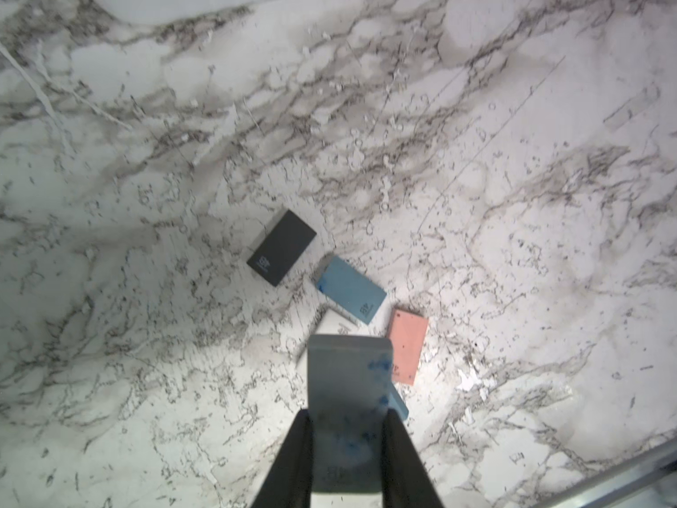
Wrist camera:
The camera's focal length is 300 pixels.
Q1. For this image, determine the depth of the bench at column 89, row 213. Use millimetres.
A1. 192 millimetres

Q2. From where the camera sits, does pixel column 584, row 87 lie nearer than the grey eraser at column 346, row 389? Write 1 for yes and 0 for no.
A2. 0

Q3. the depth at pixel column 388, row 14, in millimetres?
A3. 216 millimetres

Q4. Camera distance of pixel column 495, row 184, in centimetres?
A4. 22.0 centimetres

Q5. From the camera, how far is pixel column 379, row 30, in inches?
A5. 8.5 inches

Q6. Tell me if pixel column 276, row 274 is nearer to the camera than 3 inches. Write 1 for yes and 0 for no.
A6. 0

